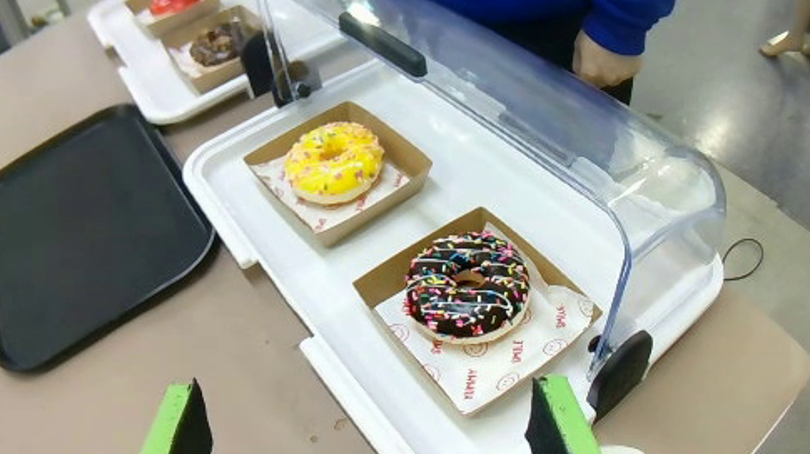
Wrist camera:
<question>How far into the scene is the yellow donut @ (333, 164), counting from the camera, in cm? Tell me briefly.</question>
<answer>The depth of the yellow donut @ (333, 164) is 55.2 cm.</answer>
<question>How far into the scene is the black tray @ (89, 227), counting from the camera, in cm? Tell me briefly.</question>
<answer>The depth of the black tray @ (89, 227) is 58.2 cm.</answer>
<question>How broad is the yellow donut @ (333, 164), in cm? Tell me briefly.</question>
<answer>For the yellow donut @ (333, 164), the width is 9.0 cm.</answer>
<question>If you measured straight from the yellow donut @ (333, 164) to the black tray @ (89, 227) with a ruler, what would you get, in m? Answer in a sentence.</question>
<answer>The direct distance between the yellow donut @ (333, 164) and the black tray @ (89, 227) works out to 0.279 m.</answer>
